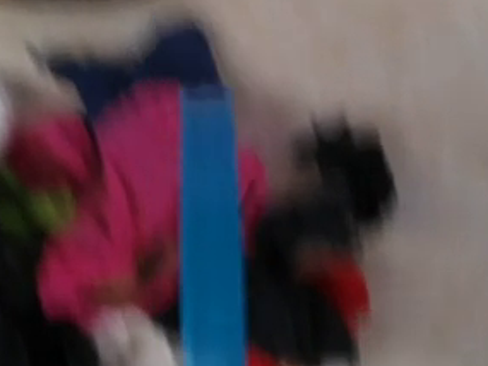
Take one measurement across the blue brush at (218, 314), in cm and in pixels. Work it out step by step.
True span ≈ 1.0 cm
Endpoints: (182, 314), (244, 314)
Span in the image = 244 − 182 = 62 px
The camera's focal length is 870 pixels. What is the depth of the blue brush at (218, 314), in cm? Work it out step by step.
Depth = focal length × true span ÷ span in the image = 870 × 1.0 ÷ 62 = 14.0 cm
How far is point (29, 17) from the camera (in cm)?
37.3
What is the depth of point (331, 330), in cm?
29.4
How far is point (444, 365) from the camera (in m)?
0.314
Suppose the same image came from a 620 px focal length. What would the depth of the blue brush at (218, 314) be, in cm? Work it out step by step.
Depth = focal length × true span ÷ span in the image = 620 × 1.0 ÷ 62 = 10.0 cm
